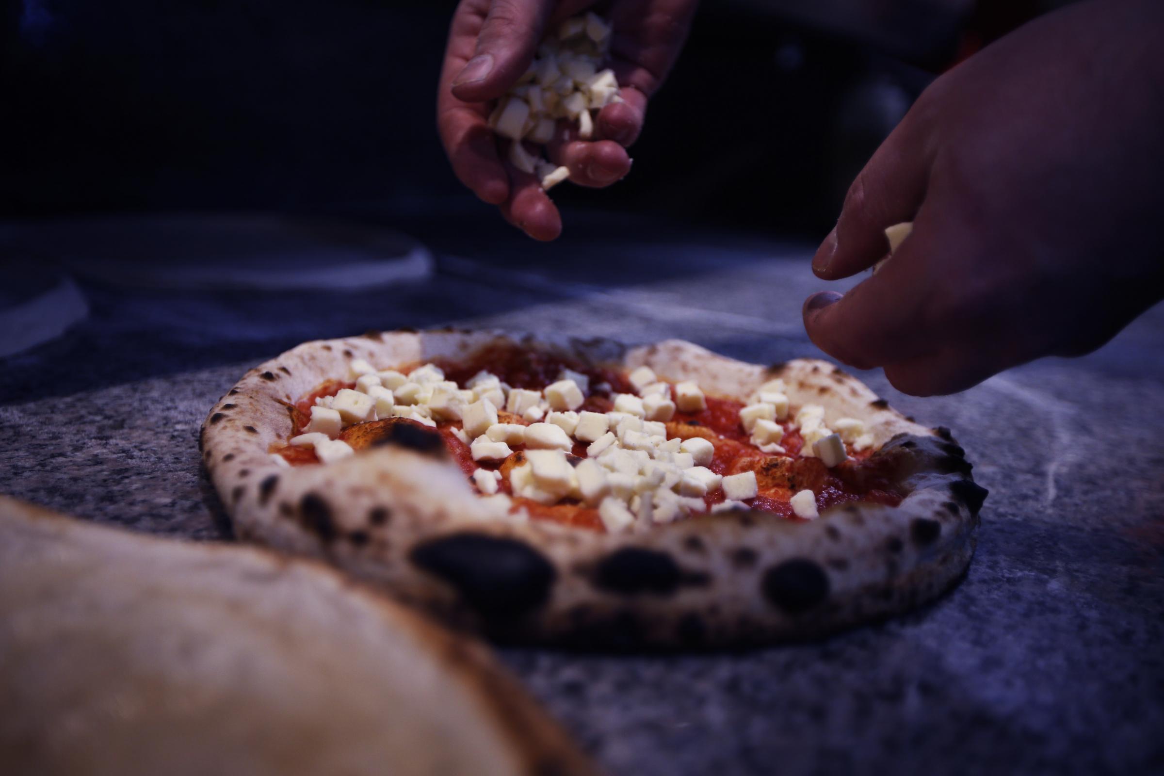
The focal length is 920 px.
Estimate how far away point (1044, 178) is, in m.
0.287
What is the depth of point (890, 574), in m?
0.318
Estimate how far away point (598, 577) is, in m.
0.281
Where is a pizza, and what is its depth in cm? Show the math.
Location: (596, 488)
Edges: (201, 441), (975, 528)
Size in pixels = √((975 − 201)² + (528 − 441)²) = 779 px
Physical size ≈ 29.0 cm
Distance = focal length × physical size ÷ size in pixels = 920 × 29.0 ÷ 779 = 34.2 cm
